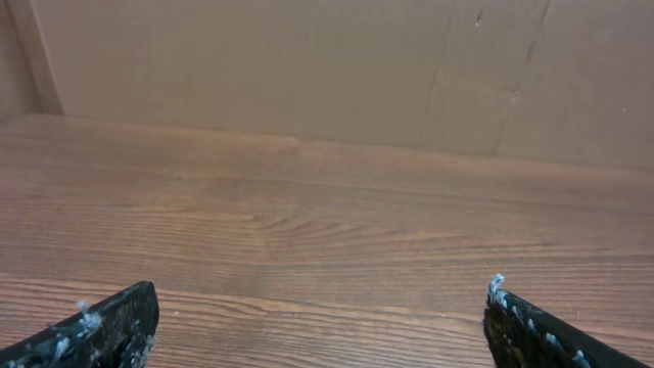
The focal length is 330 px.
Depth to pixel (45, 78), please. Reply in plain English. The distance between the lens and pixel (45, 78) is 23.1in.
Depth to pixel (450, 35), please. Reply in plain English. The distance between the lens and pixel (450, 35) is 20.9in.
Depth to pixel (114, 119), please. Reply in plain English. The distance between the lens and pixel (114, 119) is 24.4in.
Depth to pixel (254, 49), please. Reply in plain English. The distance between the lens and pixel (254, 49) is 21.7in.
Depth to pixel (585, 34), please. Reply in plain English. The distance between the lens and pixel (585, 34) is 20.6in.
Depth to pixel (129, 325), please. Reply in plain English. The distance between the lens and pixel (129, 325) is 3.2in.
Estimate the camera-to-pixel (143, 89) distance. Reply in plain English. Pixel (143, 89) is at a depth of 23.3in.
